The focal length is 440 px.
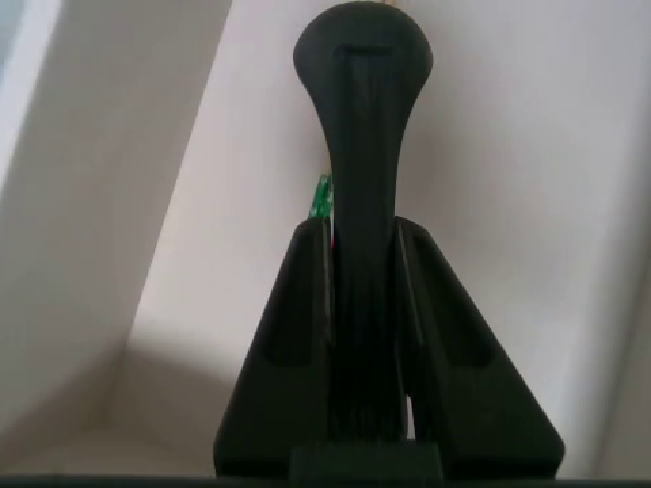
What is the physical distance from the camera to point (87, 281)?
26.9 cm

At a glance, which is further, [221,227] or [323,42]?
[221,227]

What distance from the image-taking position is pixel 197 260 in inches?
12.84

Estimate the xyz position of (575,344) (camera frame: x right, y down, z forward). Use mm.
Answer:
(160, 65, 282)

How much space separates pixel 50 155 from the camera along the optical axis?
21.6 centimetres

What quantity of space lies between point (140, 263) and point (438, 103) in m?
0.238

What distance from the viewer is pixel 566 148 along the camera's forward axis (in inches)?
11.30

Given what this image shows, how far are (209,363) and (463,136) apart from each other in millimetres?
240

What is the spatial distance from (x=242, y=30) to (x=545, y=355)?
31.0 centimetres

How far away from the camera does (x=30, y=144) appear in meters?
0.204

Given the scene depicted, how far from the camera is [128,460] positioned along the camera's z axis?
0.303m

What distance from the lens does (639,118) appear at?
28.0cm

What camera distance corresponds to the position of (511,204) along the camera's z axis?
0.956 feet

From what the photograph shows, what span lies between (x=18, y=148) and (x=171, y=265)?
0.145m

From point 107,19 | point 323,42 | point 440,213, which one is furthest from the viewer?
point 440,213

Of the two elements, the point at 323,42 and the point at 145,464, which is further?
the point at 145,464

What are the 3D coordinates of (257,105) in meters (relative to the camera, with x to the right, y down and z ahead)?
(-0.050, -0.102, 0.323)

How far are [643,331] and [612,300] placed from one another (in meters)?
0.030

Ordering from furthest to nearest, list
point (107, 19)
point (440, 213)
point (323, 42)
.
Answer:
1. point (440, 213)
2. point (107, 19)
3. point (323, 42)

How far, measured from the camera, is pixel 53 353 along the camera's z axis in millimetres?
259

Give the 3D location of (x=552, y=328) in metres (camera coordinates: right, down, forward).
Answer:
(0.146, 0.055, 0.284)

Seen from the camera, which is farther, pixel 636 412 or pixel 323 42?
pixel 636 412

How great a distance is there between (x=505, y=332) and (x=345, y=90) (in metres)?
0.223
